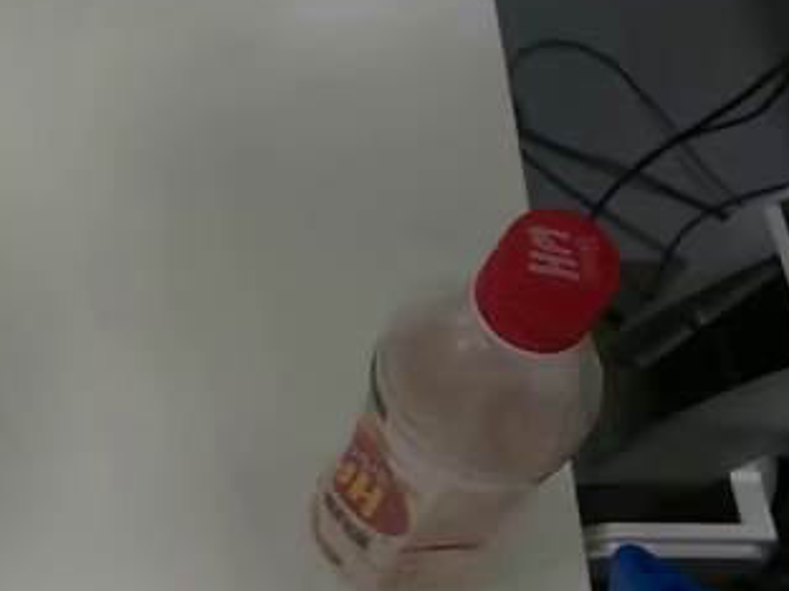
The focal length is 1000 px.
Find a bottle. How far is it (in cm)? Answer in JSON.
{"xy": [456, 417], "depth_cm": 27.4}
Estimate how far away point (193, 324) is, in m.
0.47
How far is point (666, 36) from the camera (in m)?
1.66
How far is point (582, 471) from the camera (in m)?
0.83
